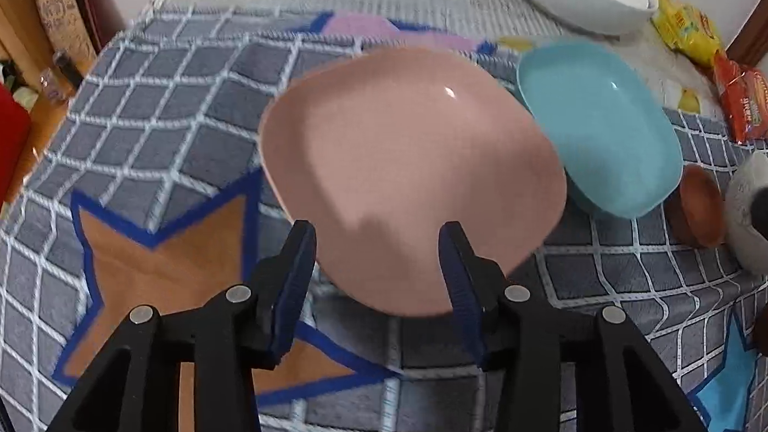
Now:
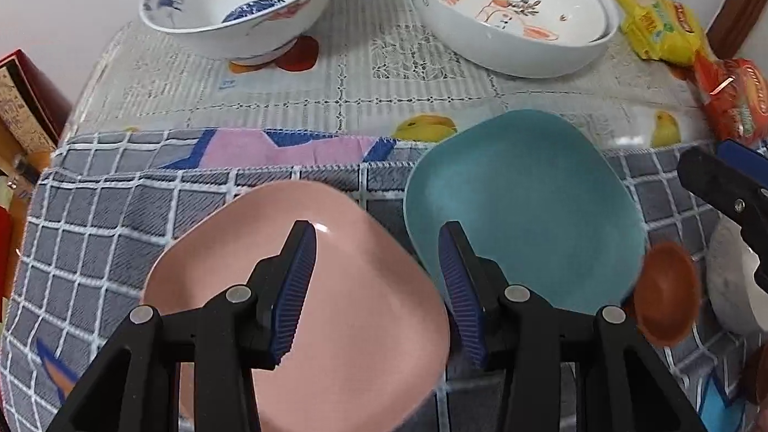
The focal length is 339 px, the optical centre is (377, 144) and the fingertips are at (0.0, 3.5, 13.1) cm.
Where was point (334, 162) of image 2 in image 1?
[450, 48]
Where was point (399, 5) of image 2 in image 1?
out of view
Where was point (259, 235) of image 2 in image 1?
[387, 90]
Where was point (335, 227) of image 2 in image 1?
[463, 92]
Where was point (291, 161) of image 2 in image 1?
[413, 40]
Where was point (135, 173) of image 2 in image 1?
[244, 33]
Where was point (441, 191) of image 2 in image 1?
[533, 86]
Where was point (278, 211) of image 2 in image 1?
[408, 70]
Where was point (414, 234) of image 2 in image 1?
[526, 101]
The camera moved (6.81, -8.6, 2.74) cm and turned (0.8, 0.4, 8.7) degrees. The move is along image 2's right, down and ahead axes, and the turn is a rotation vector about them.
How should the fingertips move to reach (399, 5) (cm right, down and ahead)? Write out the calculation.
Match in image 1: out of view, so can't triangulate
Estimated depth ≈ 32.8 cm
Right of the camera ≈ 2.3 cm
Down from the camera ≈ -14.4 cm
Offset = (right, down, depth) − fingertips = (2.3, -14.4, 32.8) − (0.0, 3.5, 13.1) = (2.3, -17.9, 19.7) cm
Between the fingers? no
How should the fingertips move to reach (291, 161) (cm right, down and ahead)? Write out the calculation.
Match in image 1: (413, 40)
Lens distortion: small
Without the rotation = (413, 40) rotated by (-0.8, -0.4, -8.7) degrees = (395, 41)
Parallax in y = 41 − 161 = -120 px
Pixels from centre = 41 − 144 = -103 px
Depth = (focal length × move down − pixels from centre × move ahead) / parallax = (339 × (-8.6) − (-103) × 2.74) / (-120) = (-2915.4 − (-282.22)) / (-120) = -2633.18 / (-120) = 21.9 cm
Right of the camera = (x − centre x) × depth / focal length = (291 − 377) × 21.9 / 339 = -5.6 cm
Down from the camera = (y − centre y) × depth / focal length = (161 − 144) × 21.9 / 339 = 1.1 cm
Offset = (right, down, depth) − fingertips = (-5.6, 1.1, 21.9) − (0.0, 3.5, 13.1) = (-5.6, -2.4, 8.8) cm
Between the fingers? no
